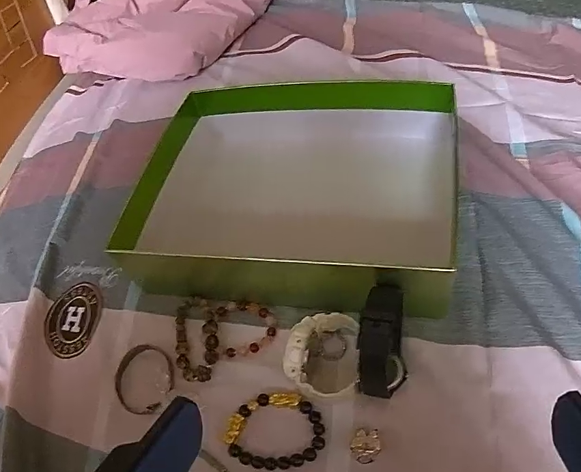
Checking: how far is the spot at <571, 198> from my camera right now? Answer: It's about 33 cm away.
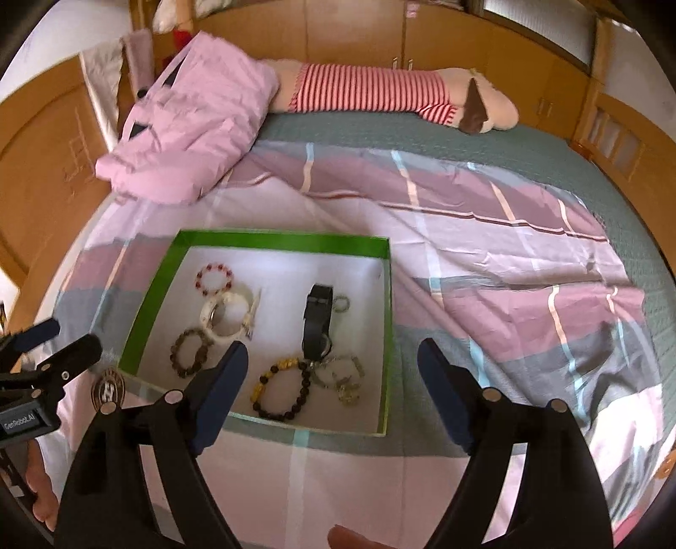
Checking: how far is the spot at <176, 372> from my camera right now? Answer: It's about 26 cm away.
